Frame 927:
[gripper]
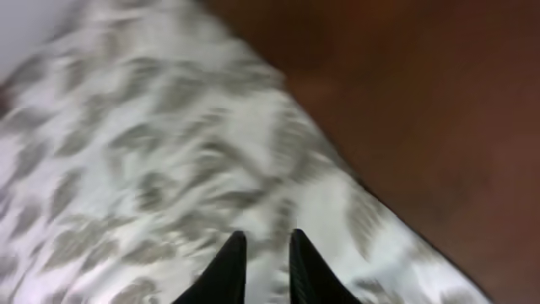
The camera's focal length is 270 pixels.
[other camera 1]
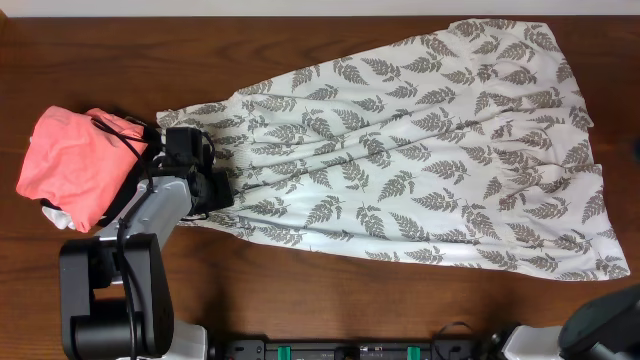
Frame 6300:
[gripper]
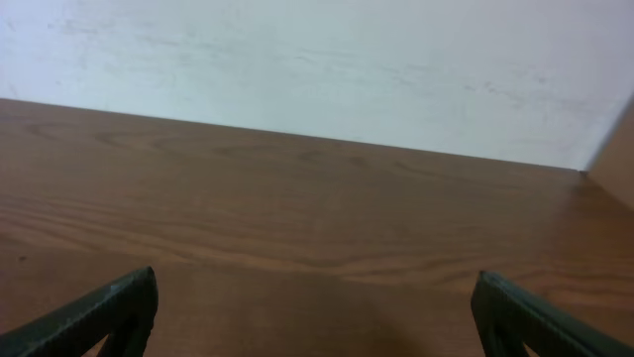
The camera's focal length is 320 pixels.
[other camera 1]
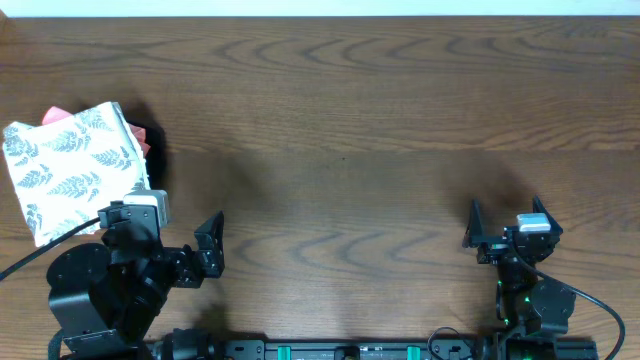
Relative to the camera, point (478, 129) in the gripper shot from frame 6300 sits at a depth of 23 inches.
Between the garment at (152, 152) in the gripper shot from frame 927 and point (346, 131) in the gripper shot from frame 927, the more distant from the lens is the garment at (152, 152) in the gripper shot from frame 927.
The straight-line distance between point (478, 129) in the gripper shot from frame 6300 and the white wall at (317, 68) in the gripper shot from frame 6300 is 12 inches.
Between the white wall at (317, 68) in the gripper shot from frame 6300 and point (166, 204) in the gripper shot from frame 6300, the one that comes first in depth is point (166, 204) in the gripper shot from frame 6300.
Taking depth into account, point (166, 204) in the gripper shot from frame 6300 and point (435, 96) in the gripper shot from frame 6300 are 18 inches apart.
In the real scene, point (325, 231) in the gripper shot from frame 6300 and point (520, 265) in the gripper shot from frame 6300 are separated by 9 inches, point to point.
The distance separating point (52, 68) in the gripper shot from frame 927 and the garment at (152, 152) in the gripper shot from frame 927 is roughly 8 inches.
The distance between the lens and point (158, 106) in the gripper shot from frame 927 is 14 inches.
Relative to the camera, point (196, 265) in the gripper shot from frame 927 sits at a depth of 13 inches.
